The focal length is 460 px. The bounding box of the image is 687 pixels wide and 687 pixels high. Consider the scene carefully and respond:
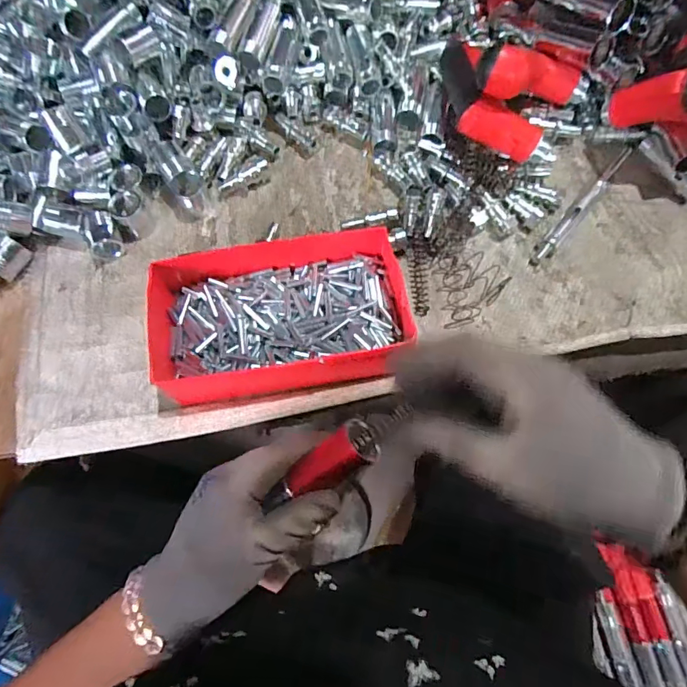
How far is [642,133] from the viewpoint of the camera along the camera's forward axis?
1.450ft

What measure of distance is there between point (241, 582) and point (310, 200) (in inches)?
12.89

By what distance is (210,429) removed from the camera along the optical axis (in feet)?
1.194

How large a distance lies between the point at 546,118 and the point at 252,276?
0.330m

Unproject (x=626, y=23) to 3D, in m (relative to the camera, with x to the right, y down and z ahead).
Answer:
(0.246, -0.278, 0.405)

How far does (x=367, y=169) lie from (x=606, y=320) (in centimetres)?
25.6

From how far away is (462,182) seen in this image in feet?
1.412

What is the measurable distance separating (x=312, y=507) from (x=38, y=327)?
0.291m

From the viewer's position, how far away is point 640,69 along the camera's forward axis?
1.374 feet

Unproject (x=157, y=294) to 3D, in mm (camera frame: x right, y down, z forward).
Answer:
(-142, -37, 352)

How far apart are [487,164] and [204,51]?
29.5 cm

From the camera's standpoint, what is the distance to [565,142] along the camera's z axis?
1.527ft

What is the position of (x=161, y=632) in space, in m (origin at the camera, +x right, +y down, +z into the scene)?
(-0.112, 0.178, 0.283)

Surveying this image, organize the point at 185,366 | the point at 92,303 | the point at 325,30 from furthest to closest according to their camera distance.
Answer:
the point at 325,30 > the point at 92,303 > the point at 185,366

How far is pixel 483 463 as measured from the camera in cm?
23.7

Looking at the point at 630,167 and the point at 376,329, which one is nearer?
the point at 376,329

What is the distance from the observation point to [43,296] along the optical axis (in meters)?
0.406

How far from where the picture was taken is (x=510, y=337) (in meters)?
0.385

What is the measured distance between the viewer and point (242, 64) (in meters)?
0.439

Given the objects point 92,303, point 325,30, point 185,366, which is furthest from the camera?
point 325,30

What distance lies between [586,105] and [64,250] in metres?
0.523
